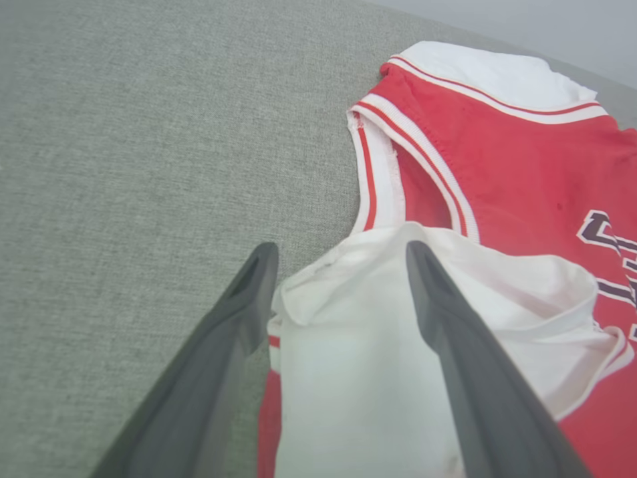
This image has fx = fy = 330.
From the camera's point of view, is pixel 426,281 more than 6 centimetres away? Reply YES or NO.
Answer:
YES
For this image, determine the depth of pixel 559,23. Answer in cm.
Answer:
About 41.9 centimetres from the camera.
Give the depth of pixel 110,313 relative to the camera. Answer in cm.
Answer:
I'd estimate 13.5 centimetres.
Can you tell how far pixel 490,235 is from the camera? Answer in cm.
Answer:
Pixel 490,235 sits about 15.9 centimetres away.
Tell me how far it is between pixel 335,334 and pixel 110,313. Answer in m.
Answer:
That's roughly 0.087 metres.
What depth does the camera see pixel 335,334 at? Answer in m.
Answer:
The depth is 0.130 metres.
